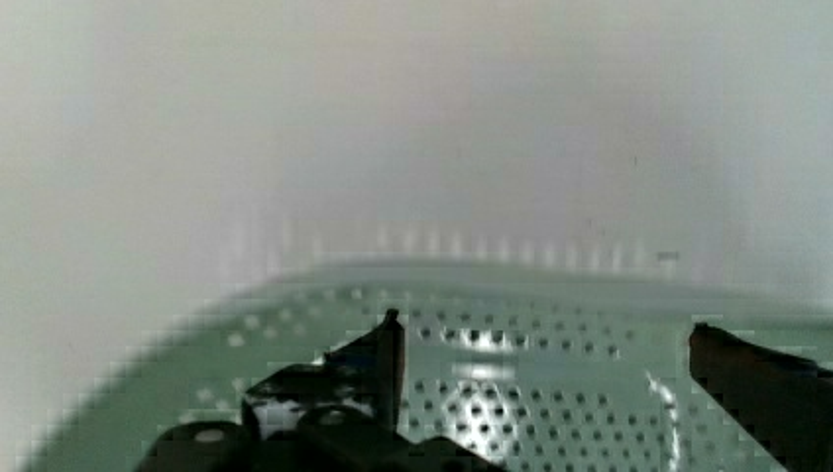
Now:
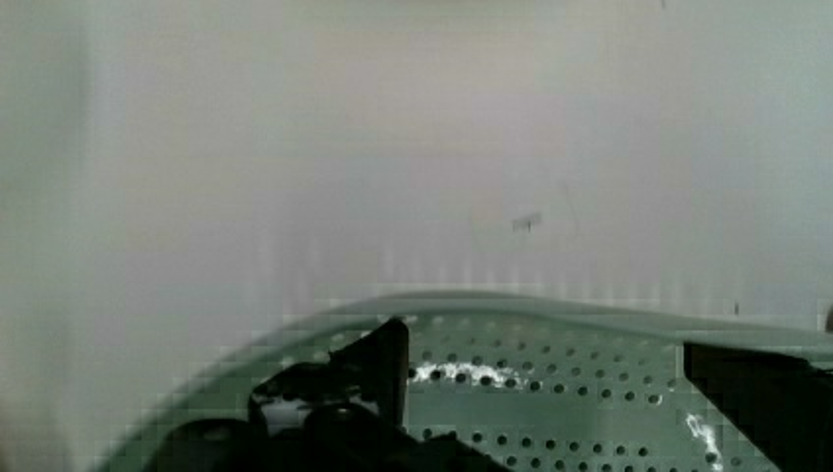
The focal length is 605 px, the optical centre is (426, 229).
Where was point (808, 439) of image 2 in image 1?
on the gripper
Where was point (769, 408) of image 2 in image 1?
on the gripper
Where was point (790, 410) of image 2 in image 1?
on the gripper
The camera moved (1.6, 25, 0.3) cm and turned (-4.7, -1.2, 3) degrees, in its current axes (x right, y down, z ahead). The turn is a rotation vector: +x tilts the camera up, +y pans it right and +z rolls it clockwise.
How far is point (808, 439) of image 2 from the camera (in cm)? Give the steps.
Match in image 1: it moves with the camera, so can't triangulate
Estimated depth ≈ 11.9 cm
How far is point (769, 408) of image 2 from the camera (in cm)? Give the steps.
Match in image 1: it moves with the camera, so can't triangulate
Estimated depth ≈ 13.3 cm
